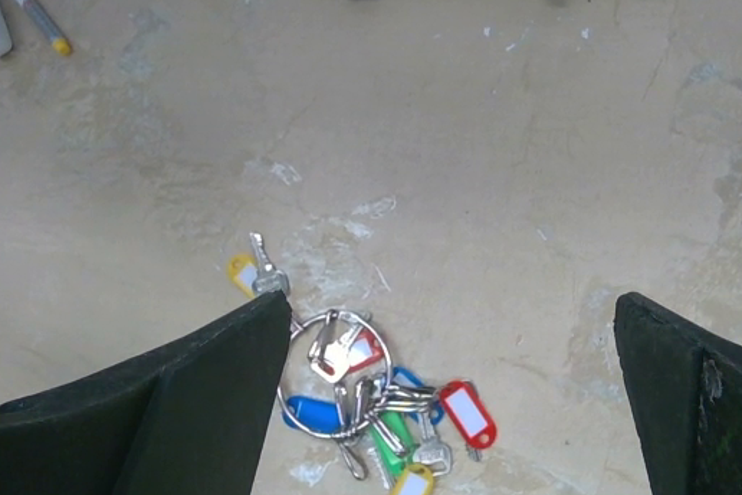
length the red-tagged key located at [459, 397] please
[inches] Tell me briefly.
Taking its longest dimension, the red-tagged key located at [459, 397] measures about 1.9 inches.
From this photo, how wide is the red-tagged key located at [459, 397] (inches)? Tell me briefly.
Width-wise, the red-tagged key located at [459, 397] comes in at 0.9 inches.
